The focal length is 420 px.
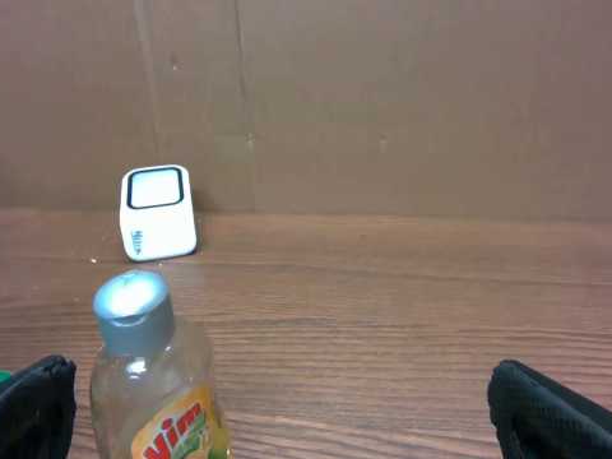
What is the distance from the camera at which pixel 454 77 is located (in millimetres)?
532

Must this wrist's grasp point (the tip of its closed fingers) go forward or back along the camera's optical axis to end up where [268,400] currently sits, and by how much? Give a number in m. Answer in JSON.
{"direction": "forward", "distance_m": 0.224}

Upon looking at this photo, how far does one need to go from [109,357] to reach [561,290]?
1.448 ft

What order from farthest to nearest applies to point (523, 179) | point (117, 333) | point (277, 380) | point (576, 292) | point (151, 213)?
point (523, 179) > point (151, 213) > point (576, 292) > point (277, 380) > point (117, 333)

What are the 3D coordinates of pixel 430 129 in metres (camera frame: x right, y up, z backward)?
(0.168, 0.136, -0.565)

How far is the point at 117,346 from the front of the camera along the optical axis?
0.559 feet

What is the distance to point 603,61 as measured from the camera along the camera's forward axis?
0.50 metres

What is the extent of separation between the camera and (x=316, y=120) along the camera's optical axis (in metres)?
0.58

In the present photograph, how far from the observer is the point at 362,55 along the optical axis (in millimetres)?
537

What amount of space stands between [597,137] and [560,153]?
0.04 meters

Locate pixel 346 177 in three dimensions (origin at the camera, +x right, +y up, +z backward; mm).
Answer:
(58, 76, -611)

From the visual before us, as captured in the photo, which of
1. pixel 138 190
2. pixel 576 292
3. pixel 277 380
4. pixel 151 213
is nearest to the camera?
pixel 277 380

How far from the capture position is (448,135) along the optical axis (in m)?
0.56

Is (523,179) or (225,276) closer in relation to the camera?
(225,276)

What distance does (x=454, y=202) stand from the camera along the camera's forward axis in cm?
60.4

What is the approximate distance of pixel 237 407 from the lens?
0.31 metres

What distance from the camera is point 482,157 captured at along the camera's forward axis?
571 millimetres

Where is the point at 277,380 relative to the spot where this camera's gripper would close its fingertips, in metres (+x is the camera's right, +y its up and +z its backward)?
(-0.020, -0.089, -0.242)

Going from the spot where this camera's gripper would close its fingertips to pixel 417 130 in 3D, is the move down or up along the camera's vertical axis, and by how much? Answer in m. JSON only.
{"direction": "up", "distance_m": 0.169}

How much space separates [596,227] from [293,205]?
420 millimetres

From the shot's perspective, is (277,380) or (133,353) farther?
(277,380)

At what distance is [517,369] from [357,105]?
1.699 feet

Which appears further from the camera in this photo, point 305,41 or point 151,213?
point 305,41

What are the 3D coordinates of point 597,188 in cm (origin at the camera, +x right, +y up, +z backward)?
(39.3, 5.6, -56.7)

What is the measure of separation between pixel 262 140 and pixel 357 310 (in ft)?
1.00

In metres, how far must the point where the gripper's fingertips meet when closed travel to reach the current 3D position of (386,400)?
0.25

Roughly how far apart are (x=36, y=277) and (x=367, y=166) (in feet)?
1.50
